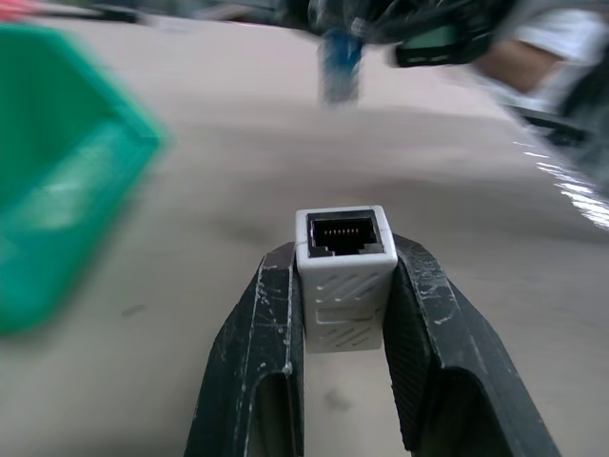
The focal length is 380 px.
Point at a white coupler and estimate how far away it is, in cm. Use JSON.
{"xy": [343, 270], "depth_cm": 7.9}
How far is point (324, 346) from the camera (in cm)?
9.4
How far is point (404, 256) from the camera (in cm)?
8.0
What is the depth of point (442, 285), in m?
0.070
